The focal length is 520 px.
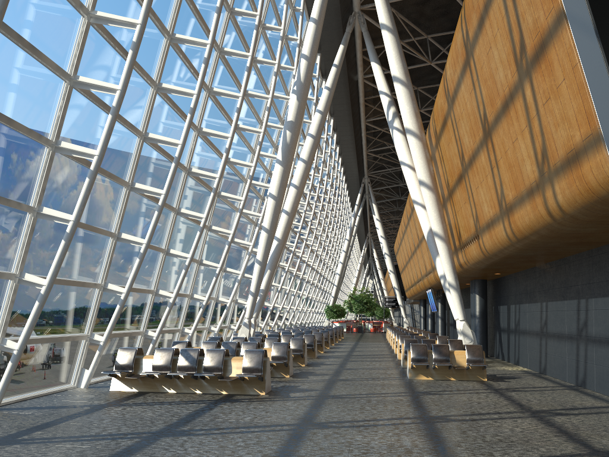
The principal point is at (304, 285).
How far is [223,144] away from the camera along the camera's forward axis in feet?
53.4

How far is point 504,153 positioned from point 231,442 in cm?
740

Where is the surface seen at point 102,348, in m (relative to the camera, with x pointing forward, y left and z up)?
(11.09, 4.27, -1.34)

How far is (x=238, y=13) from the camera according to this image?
46.1 feet

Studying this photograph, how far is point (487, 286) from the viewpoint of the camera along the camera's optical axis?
21.6 m

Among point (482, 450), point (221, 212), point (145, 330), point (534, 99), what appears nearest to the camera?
point (482, 450)

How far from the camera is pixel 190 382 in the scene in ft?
34.9

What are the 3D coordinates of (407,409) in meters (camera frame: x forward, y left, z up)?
(8.88, -1.74, -2.09)

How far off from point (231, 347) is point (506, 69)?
8.91 m

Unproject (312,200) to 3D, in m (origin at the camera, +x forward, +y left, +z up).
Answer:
(34.57, -0.53, 5.62)

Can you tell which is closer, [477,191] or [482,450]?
[482,450]

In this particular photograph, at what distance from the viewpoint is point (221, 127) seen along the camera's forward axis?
15725 mm

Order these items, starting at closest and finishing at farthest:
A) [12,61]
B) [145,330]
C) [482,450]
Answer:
[482,450]
[12,61]
[145,330]

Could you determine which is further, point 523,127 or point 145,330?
point 145,330

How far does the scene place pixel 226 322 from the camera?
71.1 ft

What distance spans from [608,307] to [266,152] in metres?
14.3

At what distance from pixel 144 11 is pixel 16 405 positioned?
690cm

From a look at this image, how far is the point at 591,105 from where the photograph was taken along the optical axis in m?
6.37

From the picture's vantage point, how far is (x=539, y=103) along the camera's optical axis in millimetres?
7844

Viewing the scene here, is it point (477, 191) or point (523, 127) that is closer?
point (523, 127)

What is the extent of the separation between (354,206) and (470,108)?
159 ft

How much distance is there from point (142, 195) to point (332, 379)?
6286 millimetres

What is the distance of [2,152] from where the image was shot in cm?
764
